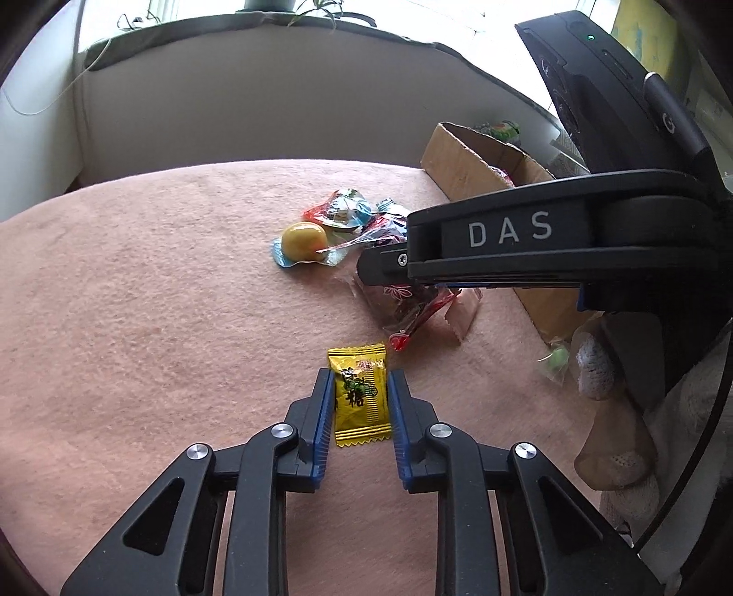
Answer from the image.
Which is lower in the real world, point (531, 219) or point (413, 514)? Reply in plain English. The one that's lower is point (413, 514).
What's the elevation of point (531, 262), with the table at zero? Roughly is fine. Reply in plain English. Point (531, 262) is 10cm above the table.
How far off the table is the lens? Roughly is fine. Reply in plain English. The camera is 12cm above the table.
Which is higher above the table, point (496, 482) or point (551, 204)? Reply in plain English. Of point (496, 482) and point (551, 204), point (551, 204) is higher.
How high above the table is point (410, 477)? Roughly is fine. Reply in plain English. Point (410, 477) is 4cm above the table.
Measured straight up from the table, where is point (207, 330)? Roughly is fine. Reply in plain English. Measured up from the table, point (207, 330) is at 0cm.
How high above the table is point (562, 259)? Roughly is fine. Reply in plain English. Measured up from the table, point (562, 259) is at 10cm.
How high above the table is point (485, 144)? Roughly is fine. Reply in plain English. Relative to the table, the height of point (485, 144) is 5cm.
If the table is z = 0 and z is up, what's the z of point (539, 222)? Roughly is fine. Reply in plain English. Point (539, 222) is 10cm above the table.
